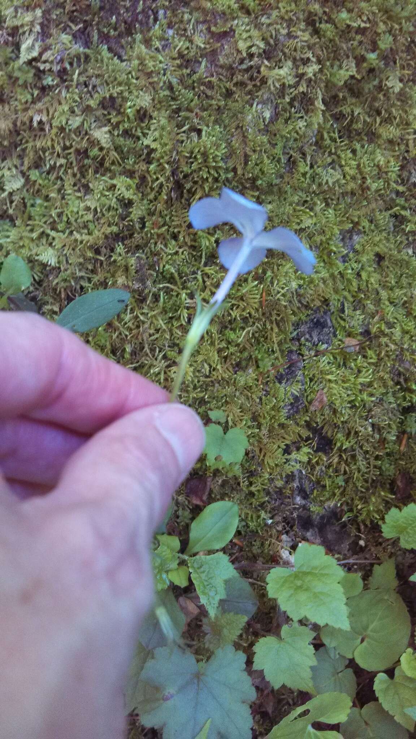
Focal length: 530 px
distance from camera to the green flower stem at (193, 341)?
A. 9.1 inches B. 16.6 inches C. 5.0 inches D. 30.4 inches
C
